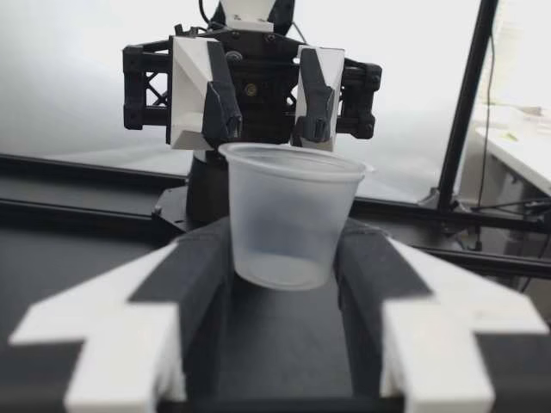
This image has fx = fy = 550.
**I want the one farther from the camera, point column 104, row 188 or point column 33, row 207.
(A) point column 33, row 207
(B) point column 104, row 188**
(B)

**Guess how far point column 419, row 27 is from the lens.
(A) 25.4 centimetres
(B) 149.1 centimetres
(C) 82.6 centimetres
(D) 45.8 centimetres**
(C)

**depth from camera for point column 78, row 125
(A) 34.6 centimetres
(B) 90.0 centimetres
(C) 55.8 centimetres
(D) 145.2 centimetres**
(B)

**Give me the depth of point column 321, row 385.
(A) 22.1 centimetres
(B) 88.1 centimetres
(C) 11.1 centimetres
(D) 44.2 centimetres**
(D)

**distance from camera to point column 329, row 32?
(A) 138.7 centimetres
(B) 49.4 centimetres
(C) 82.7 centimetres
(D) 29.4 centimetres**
(C)

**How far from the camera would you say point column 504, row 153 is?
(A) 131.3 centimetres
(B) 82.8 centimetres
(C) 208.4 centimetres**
(A)

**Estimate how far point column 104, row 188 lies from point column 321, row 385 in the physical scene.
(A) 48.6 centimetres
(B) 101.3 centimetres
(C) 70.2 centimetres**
(A)

